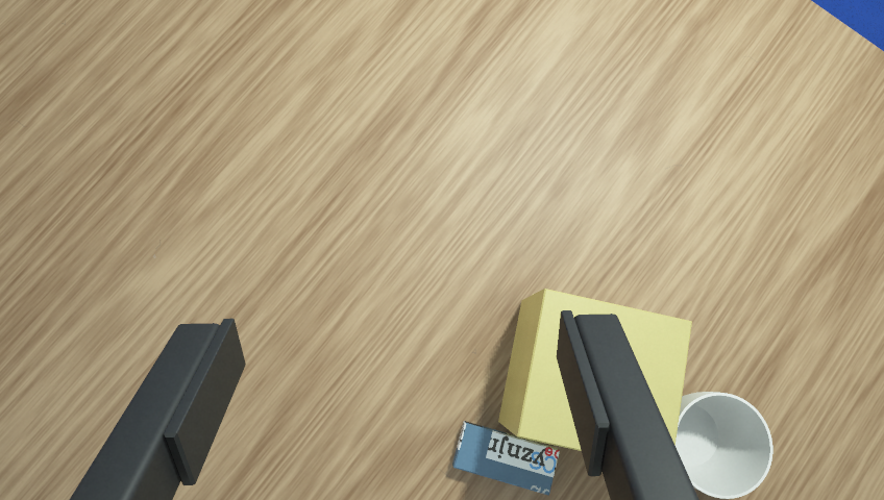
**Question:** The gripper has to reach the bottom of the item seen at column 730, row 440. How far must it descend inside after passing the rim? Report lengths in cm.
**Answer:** 4.3 cm.

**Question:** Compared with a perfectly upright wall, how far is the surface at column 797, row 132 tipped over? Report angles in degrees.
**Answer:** 90 deg.

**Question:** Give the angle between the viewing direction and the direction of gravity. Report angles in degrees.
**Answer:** 11 deg.

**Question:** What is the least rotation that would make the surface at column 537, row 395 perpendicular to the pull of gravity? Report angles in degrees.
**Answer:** 0 deg.

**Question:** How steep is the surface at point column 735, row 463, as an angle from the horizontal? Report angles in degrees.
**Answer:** 77 deg.

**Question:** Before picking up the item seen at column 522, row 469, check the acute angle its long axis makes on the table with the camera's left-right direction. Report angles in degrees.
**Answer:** 16 deg.

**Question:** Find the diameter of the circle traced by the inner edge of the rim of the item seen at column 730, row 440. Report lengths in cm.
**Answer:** 5.7 cm.

